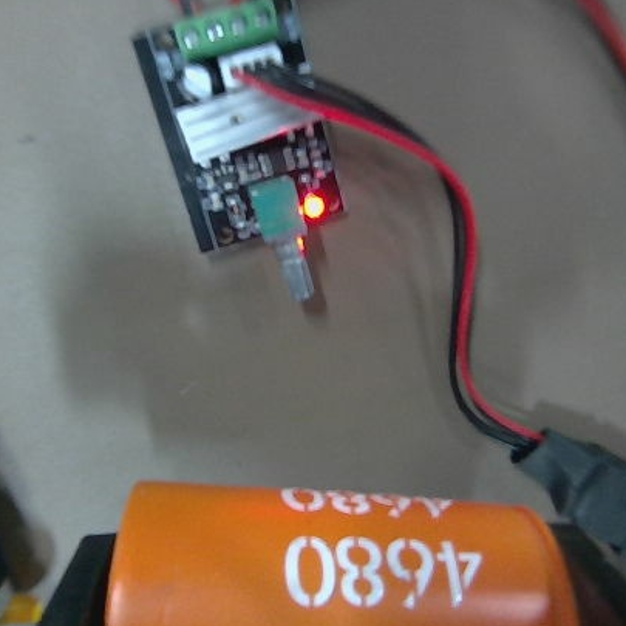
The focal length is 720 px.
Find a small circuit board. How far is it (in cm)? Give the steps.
Pixel: (235, 141)
Edges: (210, 11), (274, 245)
Span in the image = √((274 − 210)² + (245 − 11)²) = 243 px
Actual span ≈ 5.0 cm
Depth = focal length × actual span / span in the image = 720 × 5.0 / 243 = 14.8 cm
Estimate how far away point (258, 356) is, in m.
0.180
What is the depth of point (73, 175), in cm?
16.6
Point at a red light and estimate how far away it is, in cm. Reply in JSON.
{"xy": [314, 207], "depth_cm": 16.6}
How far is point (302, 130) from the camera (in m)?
0.162
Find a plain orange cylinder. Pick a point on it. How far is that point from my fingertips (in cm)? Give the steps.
Where the fingertips would meet: at (324, 548), depth ≈ 16.0 cm
Plain orange cylinder: at (227, 574), depth ≈ 11.8 cm
Ahead = object depth − fingertip depth = 11.8 − 16.0 = -4.2 cm
Right of the fingertips ≈ -1.9 cm
Down from the fingertips ≈ -1.1 cm
Straight-line distance = √(ahead² + right² + down²) = √((-4.2)² + (-1.9)² + (-1.1)²) = 4.7 cm
